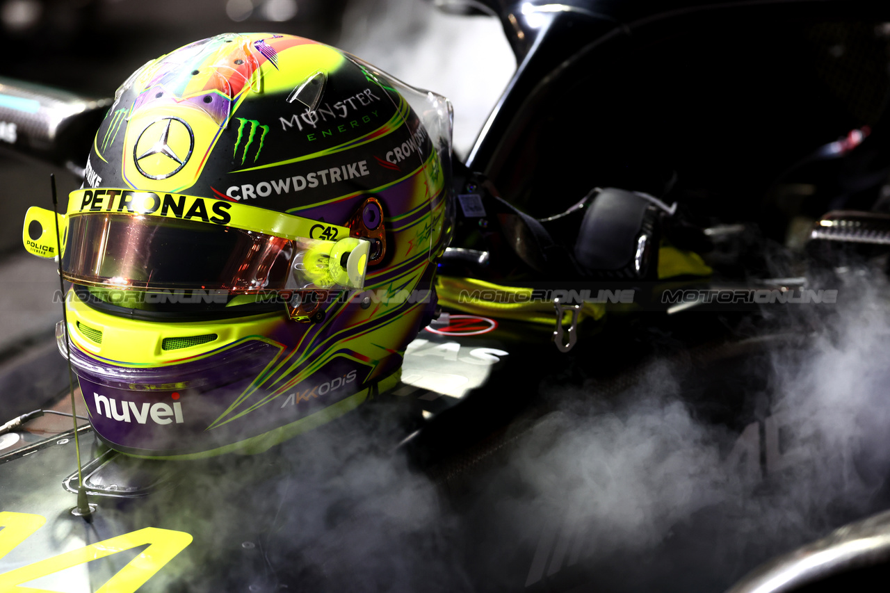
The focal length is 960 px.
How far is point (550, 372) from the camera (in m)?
0.766
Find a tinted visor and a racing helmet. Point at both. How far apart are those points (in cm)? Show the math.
Tinted visor: pixel (204, 256), depth ≈ 59.0 cm
Racing helmet: pixel (247, 244), depth ≈ 59.1 cm
Difference across the image ≈ 2.7 cm
Depth difference = 59.1 − 59.0 = 0.1 cm
Straight-line distance = √(difference across the image² + depth difference²) = √(2.7² + 0.1²) = 2.7 cm
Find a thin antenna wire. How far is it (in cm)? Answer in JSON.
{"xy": [76, 440], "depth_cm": 58.4}
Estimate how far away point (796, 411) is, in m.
0.835
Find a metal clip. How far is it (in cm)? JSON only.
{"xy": [571, 329], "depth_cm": 77.2}
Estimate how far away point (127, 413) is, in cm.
60.7
